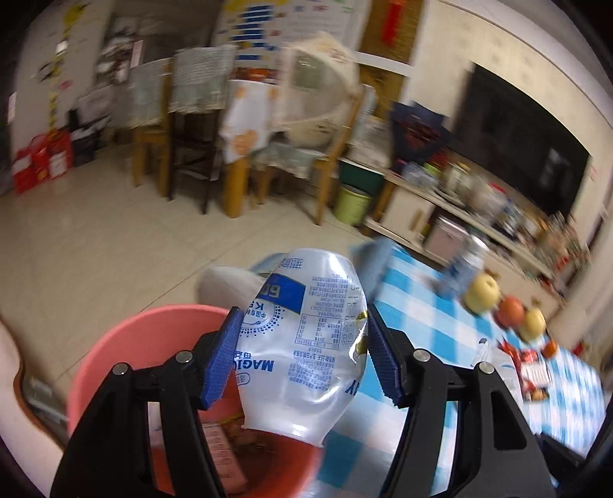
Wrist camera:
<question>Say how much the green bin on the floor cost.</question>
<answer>I can't tell its price from the photo.</answer>
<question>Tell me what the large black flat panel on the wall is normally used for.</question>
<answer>Watching shows and videos.</answer>
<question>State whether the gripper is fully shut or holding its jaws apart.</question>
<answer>The gripper's jaws are apart, with a package between them.</answer>
<question>What's the depth of the spot at pixel (369, 148) in this frame, in centimetres? Just the number.</question>
<answer>138.7</answer>
